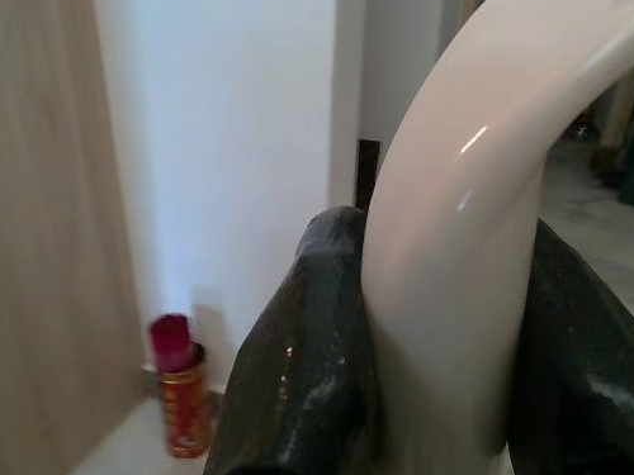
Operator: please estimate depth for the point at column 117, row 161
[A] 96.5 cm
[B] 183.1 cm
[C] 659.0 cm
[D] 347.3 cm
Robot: A
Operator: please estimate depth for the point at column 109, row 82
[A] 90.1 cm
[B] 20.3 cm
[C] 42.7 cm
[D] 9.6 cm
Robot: A
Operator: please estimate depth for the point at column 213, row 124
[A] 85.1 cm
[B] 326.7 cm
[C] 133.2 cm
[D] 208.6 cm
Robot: A
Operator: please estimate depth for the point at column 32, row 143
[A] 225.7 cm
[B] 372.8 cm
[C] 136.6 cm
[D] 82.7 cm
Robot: D
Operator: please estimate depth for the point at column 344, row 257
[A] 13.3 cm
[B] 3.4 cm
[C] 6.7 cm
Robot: C
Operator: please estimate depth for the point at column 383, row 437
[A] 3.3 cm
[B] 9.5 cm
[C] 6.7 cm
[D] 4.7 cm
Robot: C
